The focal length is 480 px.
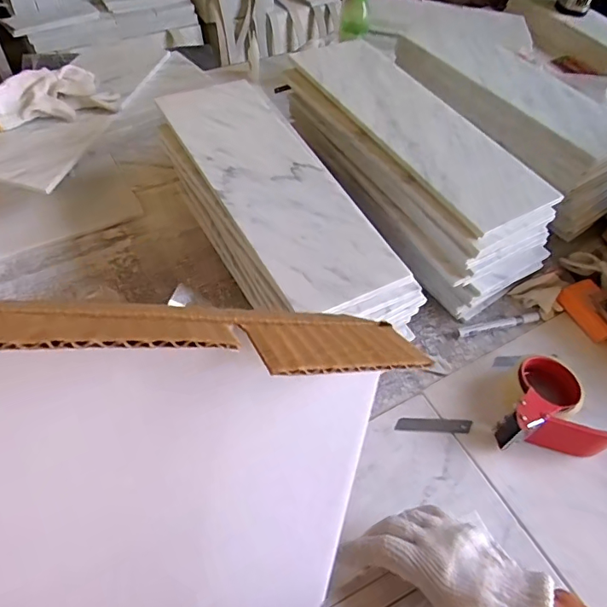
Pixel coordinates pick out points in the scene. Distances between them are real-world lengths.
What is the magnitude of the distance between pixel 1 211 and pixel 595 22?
161.9cm

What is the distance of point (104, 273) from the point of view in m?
0.75

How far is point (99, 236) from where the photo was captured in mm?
791

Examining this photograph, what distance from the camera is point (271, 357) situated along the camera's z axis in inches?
6.76

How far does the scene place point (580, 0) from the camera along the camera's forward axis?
1.38 metres

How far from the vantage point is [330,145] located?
79.3cm

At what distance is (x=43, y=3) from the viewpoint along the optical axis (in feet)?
5.80

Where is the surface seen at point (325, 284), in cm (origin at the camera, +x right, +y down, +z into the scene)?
(2.5, -2.2, 55.5)

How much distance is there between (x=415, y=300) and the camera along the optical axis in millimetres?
590

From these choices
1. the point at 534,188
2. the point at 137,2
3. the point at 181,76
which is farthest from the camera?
the point at 137,2

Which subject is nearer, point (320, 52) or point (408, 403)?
point (408, 403)

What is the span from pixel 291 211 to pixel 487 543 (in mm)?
422

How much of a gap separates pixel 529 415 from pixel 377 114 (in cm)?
47.2

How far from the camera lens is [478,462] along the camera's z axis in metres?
0.60

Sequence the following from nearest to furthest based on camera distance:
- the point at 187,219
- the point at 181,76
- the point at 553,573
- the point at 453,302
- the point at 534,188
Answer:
the point at 553,573 → the point at 534,188 → the point at 453,302 → the point at 187,219 → the point at 181,76

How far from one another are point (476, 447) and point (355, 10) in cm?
88.3

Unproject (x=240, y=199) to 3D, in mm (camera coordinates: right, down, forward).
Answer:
(-81, -135, 616)

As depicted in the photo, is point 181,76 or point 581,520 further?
point 181,76

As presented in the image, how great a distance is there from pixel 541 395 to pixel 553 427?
50 millimetres

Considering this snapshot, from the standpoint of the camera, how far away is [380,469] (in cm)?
59.0

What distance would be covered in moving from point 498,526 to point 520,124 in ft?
2.19

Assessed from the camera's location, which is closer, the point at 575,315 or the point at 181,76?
the point at 575,315

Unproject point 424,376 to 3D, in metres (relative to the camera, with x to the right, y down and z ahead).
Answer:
(0.173, 0.104, 0.683)
